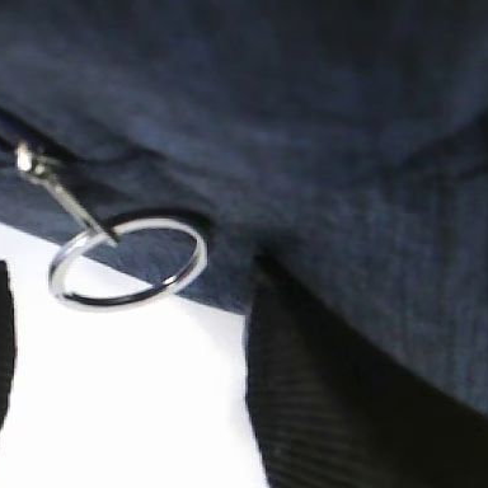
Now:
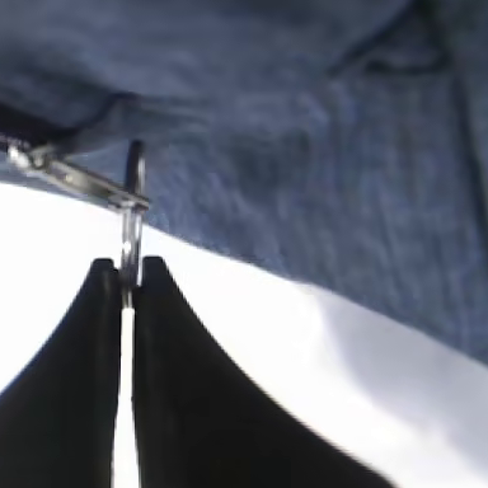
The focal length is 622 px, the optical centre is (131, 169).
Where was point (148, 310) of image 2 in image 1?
on the gripper
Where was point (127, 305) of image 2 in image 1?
moved
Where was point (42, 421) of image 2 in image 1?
on the gripper
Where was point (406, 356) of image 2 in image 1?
hidden
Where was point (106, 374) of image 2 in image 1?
on the gripper
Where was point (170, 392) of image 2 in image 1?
on the gripper
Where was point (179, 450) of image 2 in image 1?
on the gripper
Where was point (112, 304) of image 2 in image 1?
on the gripper
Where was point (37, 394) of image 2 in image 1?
on the gripper
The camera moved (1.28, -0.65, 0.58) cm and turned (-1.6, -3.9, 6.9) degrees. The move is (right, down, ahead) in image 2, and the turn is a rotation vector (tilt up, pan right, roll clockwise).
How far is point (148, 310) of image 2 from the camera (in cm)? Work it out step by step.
In image 1: it moves with the camera, so can't triangulate
Depth ≈ 9.5 cm
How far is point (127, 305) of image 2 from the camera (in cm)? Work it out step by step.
In image 1: it moved, so can't triangulate
Depth ≈ 10.2 cm
